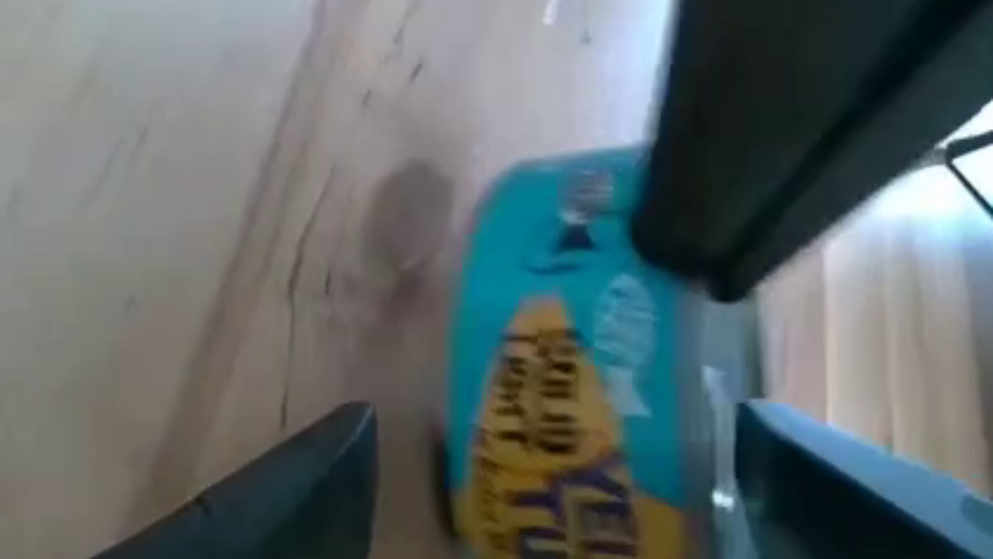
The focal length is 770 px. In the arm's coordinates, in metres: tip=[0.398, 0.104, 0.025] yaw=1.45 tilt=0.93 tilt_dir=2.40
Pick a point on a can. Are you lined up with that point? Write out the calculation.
Can: pixel (604, 366)
Where the gripper would land, going straight down: (570, 432)
Error right in the picture ~ -0.007 m (measured in the arm's xy plane; from this camera angle, the point appears right of the landing spot)
Error up in the picture ~ 0.005 m
Picture right, in the arm's axes = (cos(yaw), sin(yaw)) = (cos(1.45), sin(1.45)) = (0.121, 0.993)
Picture up, in the arm's axes = (-sin(yaw), cos(yaw)) = (-0.993, 0.121)
Move = error right * picture right + error up * picture up = -0.007 * (0.121, 0.993) + 0.005 * (-0.993, 0.121) = (-0.006, -0.006) m
New position = tip + move = (0.398, 0.104) + (-0.006, -0.006) = (0.392, 0.098) m
Distance to move = sqrt((-0.006)**2 + (-0.006)**2) = 0.008 m
Lined up (within 0.02 m)? 0.008 < 0.02, so yes
